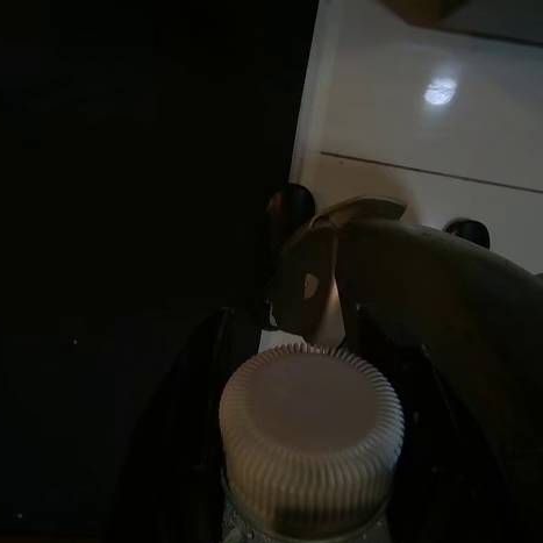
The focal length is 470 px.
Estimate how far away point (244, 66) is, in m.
0.565
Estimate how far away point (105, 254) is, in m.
0.603
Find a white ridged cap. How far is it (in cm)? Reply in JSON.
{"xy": [312, 419], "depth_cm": 7.0}
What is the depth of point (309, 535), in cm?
6.7
